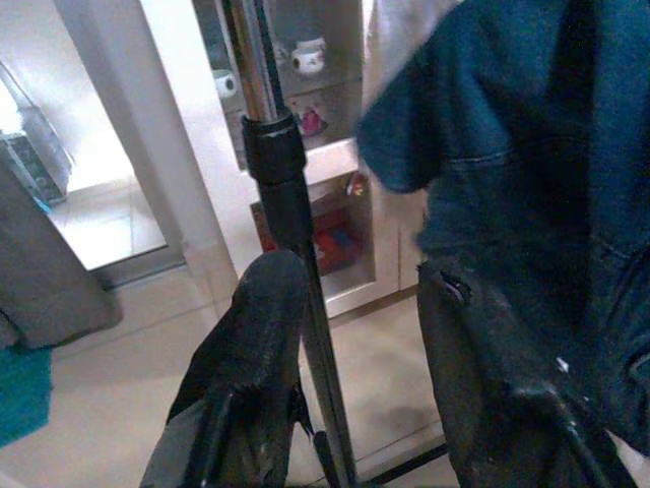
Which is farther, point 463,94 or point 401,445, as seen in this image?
point 401,445

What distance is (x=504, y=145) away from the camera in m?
0.193

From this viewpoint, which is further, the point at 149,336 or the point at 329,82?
the point at 149,336

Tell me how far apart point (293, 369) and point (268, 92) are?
15.1 cm

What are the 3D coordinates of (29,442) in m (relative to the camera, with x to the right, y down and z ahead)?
(-0.622, 0.414, 0.871)

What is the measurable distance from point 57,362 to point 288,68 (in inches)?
34.86

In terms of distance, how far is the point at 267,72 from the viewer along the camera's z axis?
0.614 ft

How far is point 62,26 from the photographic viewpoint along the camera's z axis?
86.3 centimetres

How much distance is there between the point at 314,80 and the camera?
2.533 ft

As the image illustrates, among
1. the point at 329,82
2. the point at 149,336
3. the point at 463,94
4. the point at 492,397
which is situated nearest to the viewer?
the point at 492,397

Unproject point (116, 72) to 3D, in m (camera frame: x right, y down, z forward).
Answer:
(-0.454, -0.370, 0.890)

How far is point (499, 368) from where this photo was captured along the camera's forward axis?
0.061 m

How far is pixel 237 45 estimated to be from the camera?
178mm

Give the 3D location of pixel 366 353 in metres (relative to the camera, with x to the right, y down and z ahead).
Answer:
(0.089, 0.250, 0.959)

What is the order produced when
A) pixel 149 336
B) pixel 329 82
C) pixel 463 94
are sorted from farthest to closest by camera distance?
pixel 149 336
pixel 329 82
pixel 463 94

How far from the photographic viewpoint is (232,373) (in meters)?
0.060

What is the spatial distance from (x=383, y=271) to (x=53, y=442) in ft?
2.584

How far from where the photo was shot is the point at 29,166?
957mm

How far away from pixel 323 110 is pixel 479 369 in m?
0.826

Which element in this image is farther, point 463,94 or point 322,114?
point 322,114

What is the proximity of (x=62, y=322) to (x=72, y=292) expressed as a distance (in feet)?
0.305

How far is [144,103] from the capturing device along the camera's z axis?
3.077 feet
